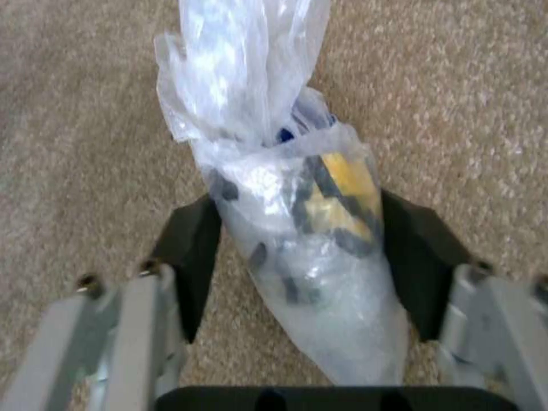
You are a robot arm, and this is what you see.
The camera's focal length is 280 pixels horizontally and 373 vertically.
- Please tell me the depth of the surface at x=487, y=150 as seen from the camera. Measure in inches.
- The surface at x=487, y=150 sits about 5.5 in away.
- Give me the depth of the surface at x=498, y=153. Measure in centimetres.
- The camera is 13.8 cm from the surface at x=498, y=153.
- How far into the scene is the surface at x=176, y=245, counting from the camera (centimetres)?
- Roughly 9.0 cm from the viewpoint.
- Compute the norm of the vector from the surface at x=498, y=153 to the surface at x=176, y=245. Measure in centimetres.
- Roughly 15.3 cm.
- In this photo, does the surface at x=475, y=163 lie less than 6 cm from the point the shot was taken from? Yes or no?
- no
